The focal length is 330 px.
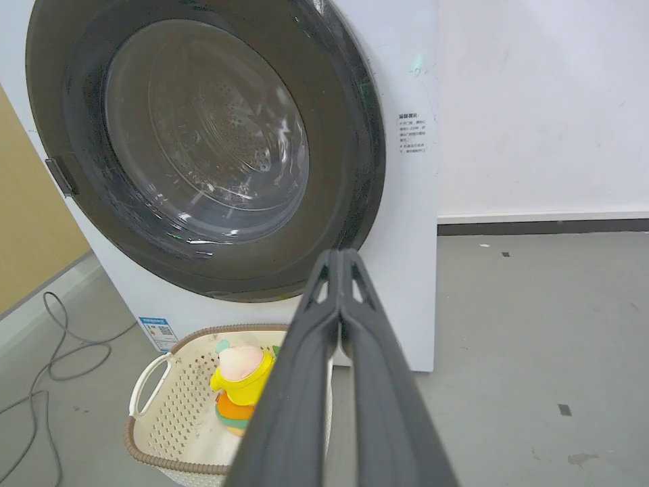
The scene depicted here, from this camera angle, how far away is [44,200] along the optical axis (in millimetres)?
1045

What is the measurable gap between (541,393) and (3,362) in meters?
1.30

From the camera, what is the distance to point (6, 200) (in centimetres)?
94.8

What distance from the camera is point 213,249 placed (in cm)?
54.0

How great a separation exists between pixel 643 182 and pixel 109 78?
46.78 inches

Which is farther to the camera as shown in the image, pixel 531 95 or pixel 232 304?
pixel 531 95

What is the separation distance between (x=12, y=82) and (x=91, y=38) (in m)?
0.19

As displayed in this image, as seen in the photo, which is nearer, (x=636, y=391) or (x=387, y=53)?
(x=387, y=53)

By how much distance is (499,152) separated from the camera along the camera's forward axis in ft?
2.81

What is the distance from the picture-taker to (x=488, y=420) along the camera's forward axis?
549 millimetres

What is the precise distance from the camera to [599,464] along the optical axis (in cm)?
46.3

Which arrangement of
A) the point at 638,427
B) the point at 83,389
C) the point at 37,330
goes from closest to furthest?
the point at 638,427, the point at 83,389, the point at 37,330

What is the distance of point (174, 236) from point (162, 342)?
0.33 meters

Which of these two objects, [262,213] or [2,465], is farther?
[2,465]

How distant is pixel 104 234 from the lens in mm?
546

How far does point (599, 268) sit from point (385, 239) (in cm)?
68.3

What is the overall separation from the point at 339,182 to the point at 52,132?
41.3 centimetres

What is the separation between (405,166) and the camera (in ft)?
1.33

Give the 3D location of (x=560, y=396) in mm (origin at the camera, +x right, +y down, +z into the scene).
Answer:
(414, 269, 560)

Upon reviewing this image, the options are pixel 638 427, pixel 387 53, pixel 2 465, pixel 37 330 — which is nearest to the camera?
pixel 387 53

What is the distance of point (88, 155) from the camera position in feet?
1.59

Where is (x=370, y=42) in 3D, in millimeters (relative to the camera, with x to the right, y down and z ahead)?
(49, -211, 342)

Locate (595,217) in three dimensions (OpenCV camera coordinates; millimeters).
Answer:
(750, -72, 877)
